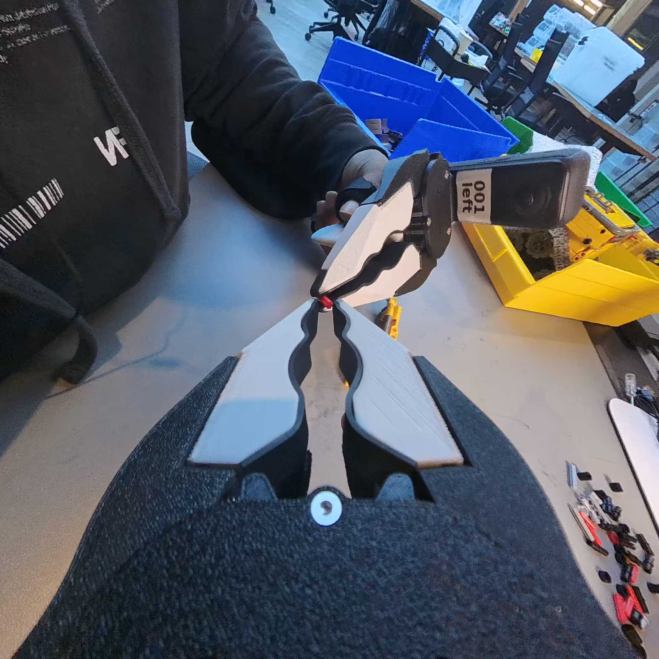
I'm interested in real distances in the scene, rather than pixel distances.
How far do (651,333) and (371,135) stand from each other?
1.745 feet

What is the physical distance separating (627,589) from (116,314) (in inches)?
17.25

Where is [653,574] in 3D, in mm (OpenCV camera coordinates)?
(278, 210, 237)

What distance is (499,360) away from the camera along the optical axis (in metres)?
0.32

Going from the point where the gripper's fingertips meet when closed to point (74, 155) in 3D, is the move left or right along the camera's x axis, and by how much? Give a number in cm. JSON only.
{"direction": "left", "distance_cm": 13.0}

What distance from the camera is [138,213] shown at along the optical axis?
182 millimetres

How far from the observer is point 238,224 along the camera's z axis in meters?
0.28

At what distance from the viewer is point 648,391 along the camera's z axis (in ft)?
1.24

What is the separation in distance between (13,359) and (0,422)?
0.03 m

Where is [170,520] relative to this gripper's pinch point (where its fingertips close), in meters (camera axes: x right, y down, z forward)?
(-0.031, 0.051, -0.100)

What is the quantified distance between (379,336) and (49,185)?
0.17 meters

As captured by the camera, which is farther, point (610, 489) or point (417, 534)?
point (610, 489)

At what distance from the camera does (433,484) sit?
0.06 metres

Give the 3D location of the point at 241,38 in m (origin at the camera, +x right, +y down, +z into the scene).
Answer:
(-0.079, -0.262, 0.249)

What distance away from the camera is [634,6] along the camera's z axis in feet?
10.71

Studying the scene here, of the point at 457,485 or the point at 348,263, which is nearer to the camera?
the point at 457,485

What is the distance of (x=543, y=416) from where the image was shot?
0.959ft

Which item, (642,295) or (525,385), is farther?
(642,295)

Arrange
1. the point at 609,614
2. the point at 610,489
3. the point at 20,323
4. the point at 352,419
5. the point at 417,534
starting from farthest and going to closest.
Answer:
the point at 610,489, the point at 609,614, the point at 20,323, the point at 352,419, the point at 417,534

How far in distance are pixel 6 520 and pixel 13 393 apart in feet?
0.21

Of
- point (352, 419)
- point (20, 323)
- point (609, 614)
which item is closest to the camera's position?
point (352, 419)

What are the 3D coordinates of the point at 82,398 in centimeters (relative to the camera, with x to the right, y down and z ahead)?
(-14.4, 4.0, 16.1)

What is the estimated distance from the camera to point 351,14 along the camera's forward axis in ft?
9.39

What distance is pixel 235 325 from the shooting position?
221 millimetres

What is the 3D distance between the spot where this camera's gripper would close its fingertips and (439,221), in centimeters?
12.8

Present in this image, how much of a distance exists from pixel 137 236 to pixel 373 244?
0.16m

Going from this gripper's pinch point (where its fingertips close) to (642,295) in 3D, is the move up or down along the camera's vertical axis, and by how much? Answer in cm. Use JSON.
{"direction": "up", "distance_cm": 3.1}
